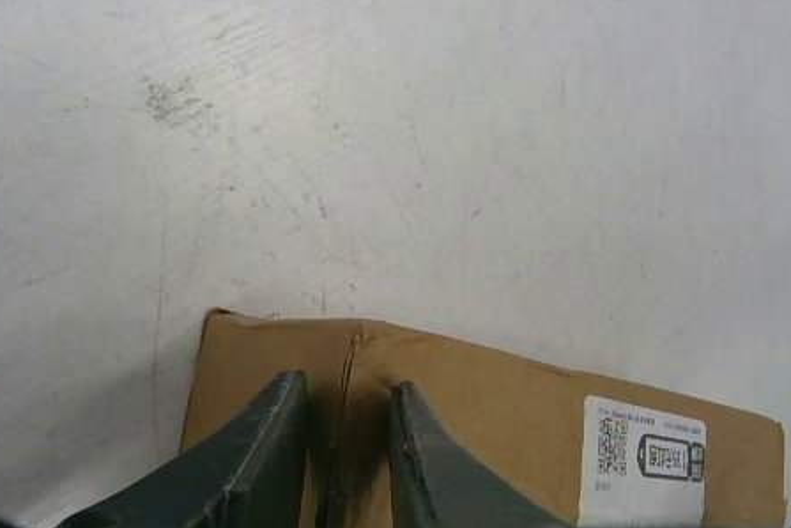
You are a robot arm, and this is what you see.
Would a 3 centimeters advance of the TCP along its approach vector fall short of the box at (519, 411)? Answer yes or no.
No
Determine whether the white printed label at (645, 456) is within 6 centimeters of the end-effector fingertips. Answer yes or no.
No
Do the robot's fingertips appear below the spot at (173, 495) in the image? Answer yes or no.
No
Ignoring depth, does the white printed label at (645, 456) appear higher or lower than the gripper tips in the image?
Lower
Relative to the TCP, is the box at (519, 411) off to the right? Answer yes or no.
Yes
